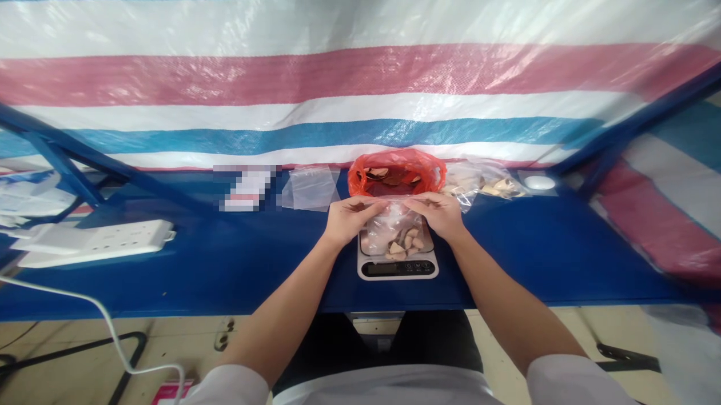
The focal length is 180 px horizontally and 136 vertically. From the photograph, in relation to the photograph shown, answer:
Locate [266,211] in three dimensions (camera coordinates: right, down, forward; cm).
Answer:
(-22.9, 2.9, 46.2)

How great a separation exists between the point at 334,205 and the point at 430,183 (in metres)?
0.226

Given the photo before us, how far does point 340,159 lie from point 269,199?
21.7 cm

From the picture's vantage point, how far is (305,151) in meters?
0.448

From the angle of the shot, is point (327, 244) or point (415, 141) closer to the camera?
point (327, 244)

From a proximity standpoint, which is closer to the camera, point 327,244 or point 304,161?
point 327,244

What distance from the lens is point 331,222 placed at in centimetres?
28.8

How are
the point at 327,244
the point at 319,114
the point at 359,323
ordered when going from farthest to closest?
the point at 359,323 → the point at 319,114 → the point at 327,244

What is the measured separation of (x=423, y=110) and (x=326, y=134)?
0.668ft

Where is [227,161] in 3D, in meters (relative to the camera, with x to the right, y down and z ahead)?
(-0.324, -0.135, 0.471)

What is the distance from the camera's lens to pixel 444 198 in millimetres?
278

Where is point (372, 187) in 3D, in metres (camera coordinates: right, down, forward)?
(0.030, -0.050, 0.438)

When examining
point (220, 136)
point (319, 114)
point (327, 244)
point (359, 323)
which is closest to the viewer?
point (327, 244)

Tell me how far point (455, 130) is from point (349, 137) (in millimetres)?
228

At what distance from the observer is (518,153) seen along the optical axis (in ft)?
1.426

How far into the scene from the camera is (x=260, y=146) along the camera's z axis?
1.325 feet

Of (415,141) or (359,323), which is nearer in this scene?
(415,141)

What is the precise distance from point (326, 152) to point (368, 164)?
0.111m

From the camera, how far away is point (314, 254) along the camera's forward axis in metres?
0.269

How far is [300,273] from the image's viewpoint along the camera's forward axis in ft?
0.848

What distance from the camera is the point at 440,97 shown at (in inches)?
11.98

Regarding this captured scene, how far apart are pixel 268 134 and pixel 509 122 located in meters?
0.497

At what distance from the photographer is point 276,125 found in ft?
1.149
